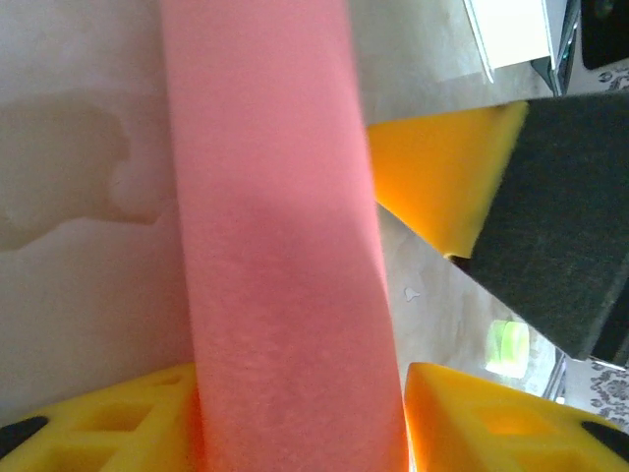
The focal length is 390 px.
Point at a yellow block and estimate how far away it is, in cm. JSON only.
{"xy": [439, 164], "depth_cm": 8.4}
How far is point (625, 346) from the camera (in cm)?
8.6
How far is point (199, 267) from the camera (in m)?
0.075
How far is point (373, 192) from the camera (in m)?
0.091
